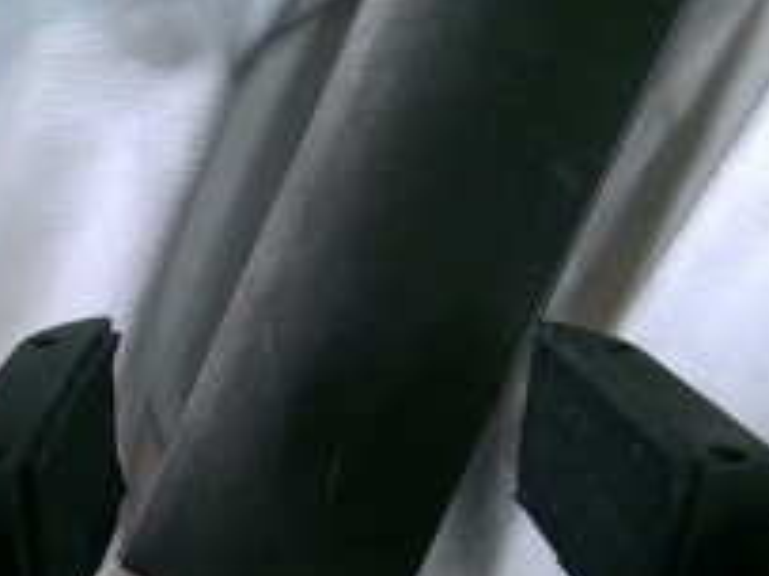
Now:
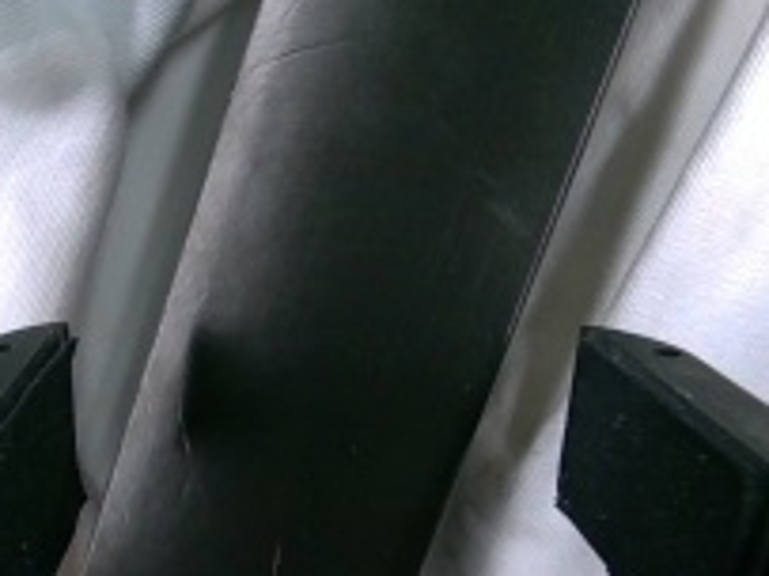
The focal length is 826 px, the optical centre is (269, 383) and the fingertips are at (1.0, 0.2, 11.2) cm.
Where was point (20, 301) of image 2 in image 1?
[126, 231]
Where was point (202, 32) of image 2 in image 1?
[303, 23]
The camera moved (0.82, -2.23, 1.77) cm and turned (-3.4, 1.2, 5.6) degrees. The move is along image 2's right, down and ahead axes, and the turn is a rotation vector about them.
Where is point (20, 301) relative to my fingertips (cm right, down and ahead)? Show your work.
Same point in image 1: (126, 231)
Lens distortion: small
Without the rotation = (126, 231) rotated by (3.4, -1.2, -5.6) degrees = (89, 195)
Shift in y = 195 - 301 = -106 px
Pixels from centre = 195 - 383 = -188 px
Depth = (focal length · move down - pixels from centre · move ahead) / shift = (826 · (-2.23) - (-188) · 1.77) / (-106) = (-1841.98 - (-332.76)) / (-106) = -1509.22 / (-106) = 14.2 cm
Right of the camera = (x - centre x) · depth / focal length = (20 - 269) · 14.2 / 826 = -4.3 cm
Down from the camera = (y - centre y) · depth / focal length = (301 - 383) · 14.2 / 826 = -1.4 cm
Offset = (right, down, depth) - fingertips = (-4.3, -1.4, 14.2) - (1.0, 0.2, 11.2) = (-5.3, -1.6, 3.0) cm
If I closed now, would that point be between the fingertips? no
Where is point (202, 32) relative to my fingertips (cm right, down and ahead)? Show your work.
Same point in image 1: (303, 23)
Lens distortion: small
Without the rotation = (303, 23) rotated by (3.4, -1.2, -5.6) degrees = (248, -38)
Shift in y = -38 - 32 = -70 px
Pixels from centre = -38 - 383 = -421 px
Depth = (focal length · move down - pixels from centre · move ahead) / shift = (826 · (-2.23) - (-421) · 1.77) / (-70) = (-1841.98 - (-745.17)) / (-70) = -1096.81 / (-70) = 15.7 cm
Right of the camera = (x - centre x) · depth / focal length = (202 - 269) · 15.7 / 826 = -1.3 cm
Down from the camera = (y - centre y) · depth / focal length = (32 - 383) · 15.7 / 826 = -6.7 cm
Offset = (right, down, depth) - fingertips = (-1.3, -6.7, 15.7) - (1.0, 0.2, 11.2) = (-2.3, -6.9, 4.5) cm
If I closed now, would that point be between the fingertips? no
